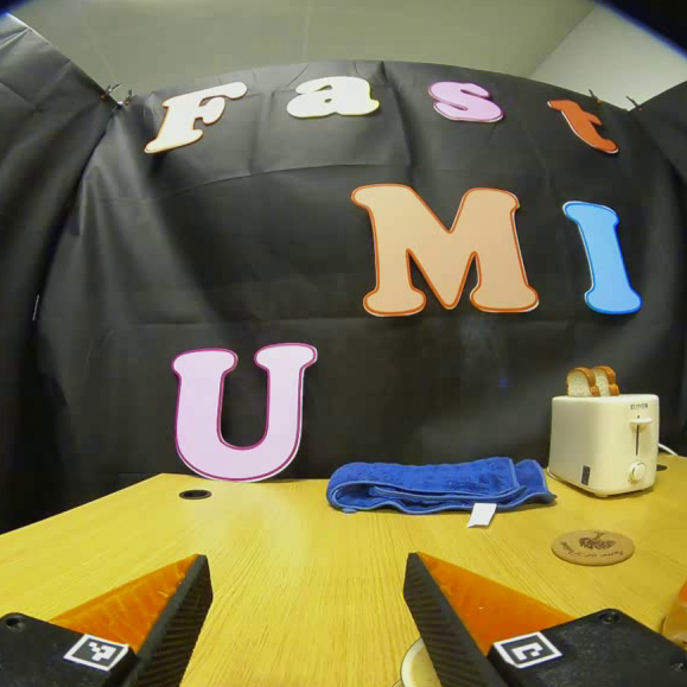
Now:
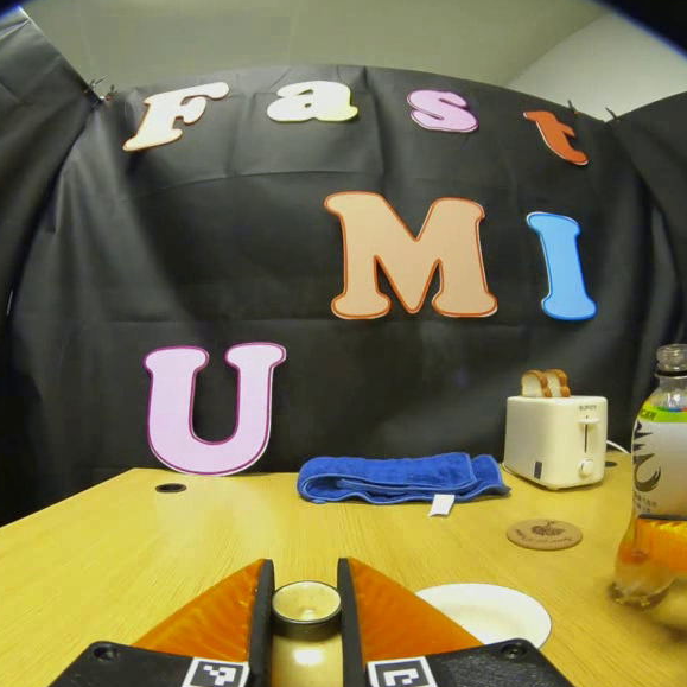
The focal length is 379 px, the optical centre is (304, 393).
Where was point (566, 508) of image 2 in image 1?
[616, 517]
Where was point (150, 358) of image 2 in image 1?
[177, 361]
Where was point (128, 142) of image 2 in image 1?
[149, 145]
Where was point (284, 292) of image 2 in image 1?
[314, 290]
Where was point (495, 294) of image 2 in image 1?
[535, 288]
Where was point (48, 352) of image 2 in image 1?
[73, 356]
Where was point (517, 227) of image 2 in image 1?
[554, 217]
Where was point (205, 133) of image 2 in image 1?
[226, 132]
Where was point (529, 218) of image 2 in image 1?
[566, 208]
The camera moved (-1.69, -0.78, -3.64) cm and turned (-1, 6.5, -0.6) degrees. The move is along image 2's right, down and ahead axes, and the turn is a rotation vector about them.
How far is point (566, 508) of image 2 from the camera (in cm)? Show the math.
Match in image 1: (616, 517)
Lens distortion: too large to triangulate
Depth: about 41.2 cm
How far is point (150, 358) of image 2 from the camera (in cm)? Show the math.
Match in image 1: (177, 361)
Lens distortion: too large to triangulate
Depth: about 75.3 cm
